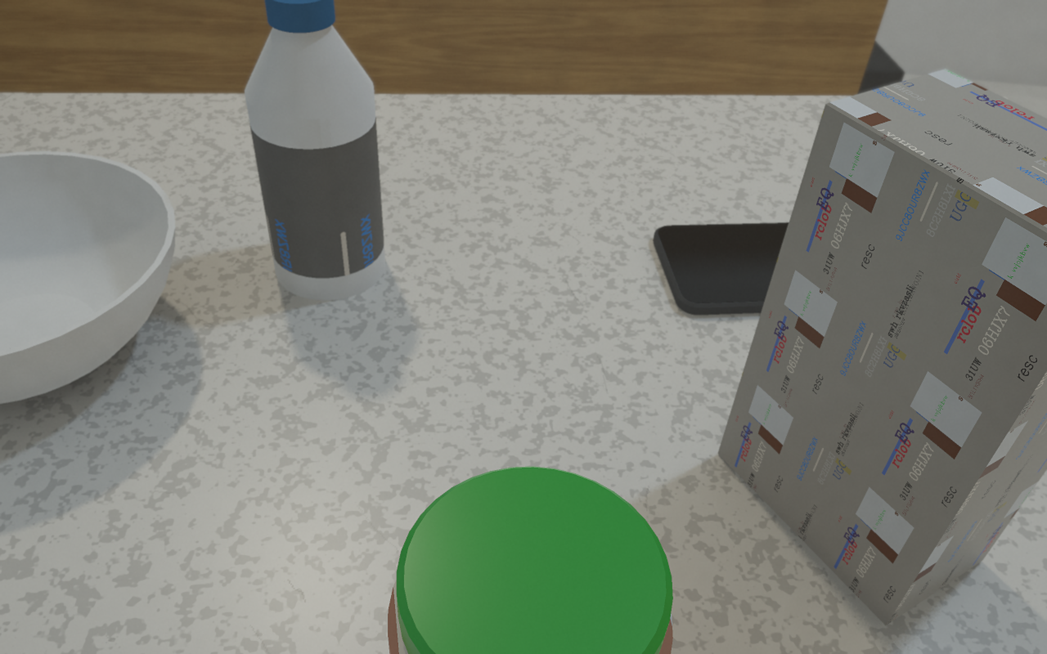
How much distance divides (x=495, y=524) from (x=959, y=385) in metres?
0.154

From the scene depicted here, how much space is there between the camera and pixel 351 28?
85.2 centimetres

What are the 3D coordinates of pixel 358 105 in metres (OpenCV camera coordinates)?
(-0.077, -0.103, 0.405)

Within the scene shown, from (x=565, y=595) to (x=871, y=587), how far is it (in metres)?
0.181

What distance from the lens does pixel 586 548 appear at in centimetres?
22.0

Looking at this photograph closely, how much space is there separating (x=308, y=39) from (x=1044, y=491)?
1.268 ft

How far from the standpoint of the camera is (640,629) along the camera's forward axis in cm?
20.4

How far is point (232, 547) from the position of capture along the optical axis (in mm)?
348

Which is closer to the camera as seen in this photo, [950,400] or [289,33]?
[950,400]

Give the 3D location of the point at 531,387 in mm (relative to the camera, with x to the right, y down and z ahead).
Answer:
(4, 29, 424)

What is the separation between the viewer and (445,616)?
204 mm

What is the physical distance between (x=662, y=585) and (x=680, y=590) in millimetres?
140

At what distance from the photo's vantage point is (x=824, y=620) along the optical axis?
1.107 feet

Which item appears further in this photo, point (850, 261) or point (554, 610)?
point (850, 261)

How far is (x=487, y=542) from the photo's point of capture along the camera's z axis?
0.220 meters

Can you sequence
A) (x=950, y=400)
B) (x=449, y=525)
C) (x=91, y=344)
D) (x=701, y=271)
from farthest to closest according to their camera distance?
(x=701, y=271) > (x=91, y=344) > (x=950, y=400) > (x=449, y=525)

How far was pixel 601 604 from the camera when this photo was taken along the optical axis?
209 mm
